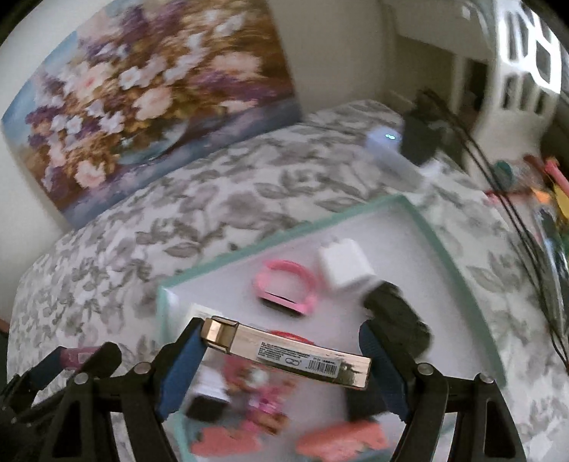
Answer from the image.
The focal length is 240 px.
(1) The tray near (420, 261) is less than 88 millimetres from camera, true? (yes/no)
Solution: No
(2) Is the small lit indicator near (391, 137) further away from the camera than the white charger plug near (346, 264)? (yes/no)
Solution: Yes
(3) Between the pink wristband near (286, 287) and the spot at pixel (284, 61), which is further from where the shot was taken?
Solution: spot at pixel (284, 61)
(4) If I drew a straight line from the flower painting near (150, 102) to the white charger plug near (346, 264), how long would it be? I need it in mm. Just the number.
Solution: 408
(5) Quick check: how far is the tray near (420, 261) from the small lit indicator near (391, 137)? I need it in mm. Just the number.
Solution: 192
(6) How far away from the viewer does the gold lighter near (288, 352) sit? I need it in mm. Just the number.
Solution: 92
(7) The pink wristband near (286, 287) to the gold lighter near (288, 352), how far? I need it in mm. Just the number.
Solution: 138
